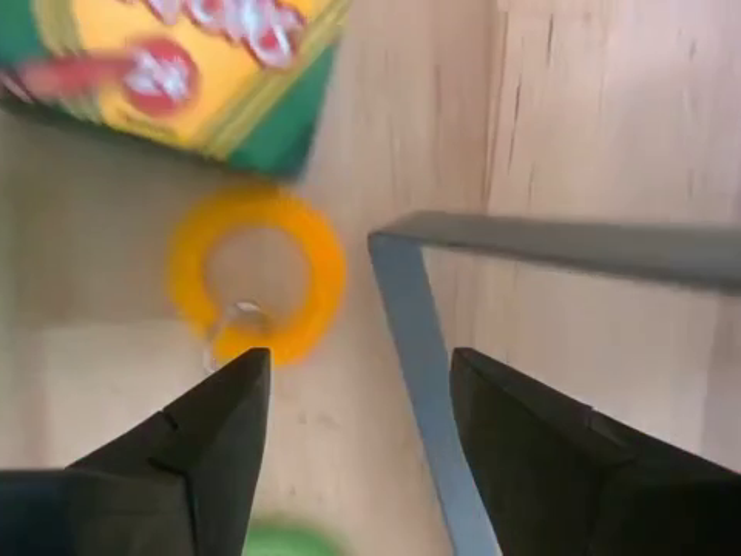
### Is the yellow-and-green crayon box at column 162, row 62 less than 1 in from where the fingers end?
no

